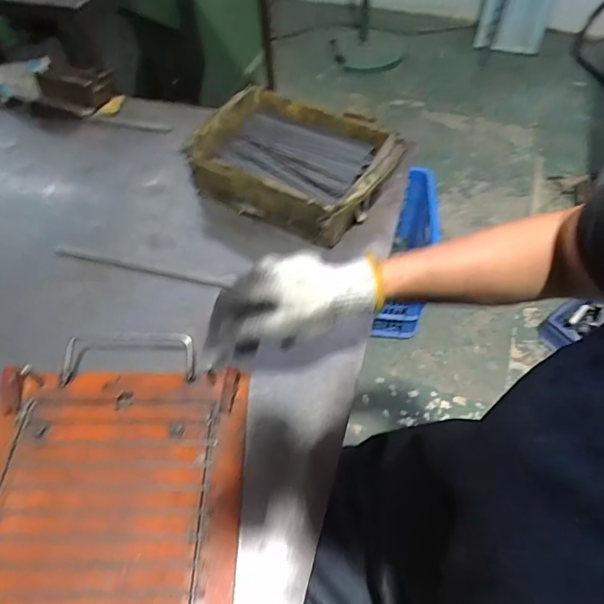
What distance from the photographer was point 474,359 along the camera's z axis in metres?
1.26

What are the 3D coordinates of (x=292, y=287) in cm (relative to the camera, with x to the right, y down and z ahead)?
(-0.7, -1.2, 36.8)

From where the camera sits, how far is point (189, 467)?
419mm

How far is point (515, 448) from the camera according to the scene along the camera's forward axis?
0.883 feet

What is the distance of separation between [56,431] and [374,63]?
2.32 meters

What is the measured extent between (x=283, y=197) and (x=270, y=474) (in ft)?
1.04

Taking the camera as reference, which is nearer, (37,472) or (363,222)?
(37,472)

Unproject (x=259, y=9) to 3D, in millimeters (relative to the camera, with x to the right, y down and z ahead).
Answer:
(-162, -1128, 1756)

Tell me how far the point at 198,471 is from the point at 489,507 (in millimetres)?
255

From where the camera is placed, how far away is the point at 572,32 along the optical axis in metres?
2.11

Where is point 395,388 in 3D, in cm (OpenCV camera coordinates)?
(25.1, 23.3, 122.5)

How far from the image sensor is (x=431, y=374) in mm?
1249

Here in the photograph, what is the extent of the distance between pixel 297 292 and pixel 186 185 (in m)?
0.35

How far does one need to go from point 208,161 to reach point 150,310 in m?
0.20

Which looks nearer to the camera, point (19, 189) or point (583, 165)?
point (19, 189)

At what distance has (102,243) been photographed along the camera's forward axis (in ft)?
1.95

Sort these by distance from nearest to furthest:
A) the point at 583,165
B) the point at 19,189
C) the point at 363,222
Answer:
the point at 363,222 → the point at 19,189 → the point at 583,165

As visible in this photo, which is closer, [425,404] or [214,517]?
[214,517]

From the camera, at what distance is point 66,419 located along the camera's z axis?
442mm

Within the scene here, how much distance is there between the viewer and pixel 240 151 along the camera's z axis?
0.64 meters

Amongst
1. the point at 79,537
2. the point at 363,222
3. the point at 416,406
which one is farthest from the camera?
the point at 416,406

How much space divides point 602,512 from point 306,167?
1.684 feet

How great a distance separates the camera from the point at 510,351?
4.117 feet
